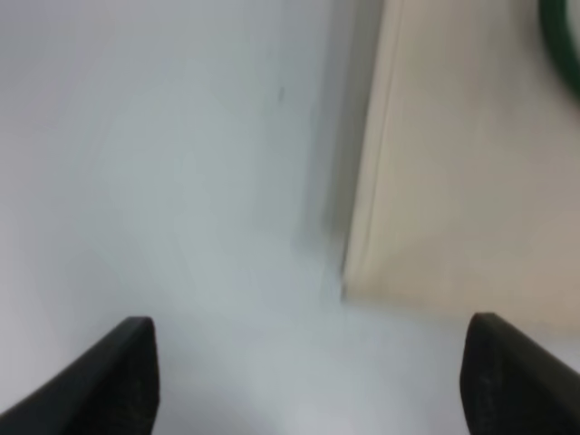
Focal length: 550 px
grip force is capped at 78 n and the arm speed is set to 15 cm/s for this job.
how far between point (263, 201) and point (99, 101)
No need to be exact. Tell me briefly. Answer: I get 0.12 m.
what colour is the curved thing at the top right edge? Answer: dark green
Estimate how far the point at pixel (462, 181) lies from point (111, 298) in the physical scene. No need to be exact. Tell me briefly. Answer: approx 0.24 m
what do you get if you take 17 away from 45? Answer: 45 minus 17 is 28.
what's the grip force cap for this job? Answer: the grip force is capped at 78 n.
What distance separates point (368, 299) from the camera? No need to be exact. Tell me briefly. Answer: About 0.35 m from the camera.
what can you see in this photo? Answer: there's a pale surface, a flat beige thing with part of something dark green on it, and two black gripper fingertips.
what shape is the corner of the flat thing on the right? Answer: it's roughly a right angle, just slightly rounded.
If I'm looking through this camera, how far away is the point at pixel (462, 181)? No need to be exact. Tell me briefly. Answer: I'd estimate 0.32 m.
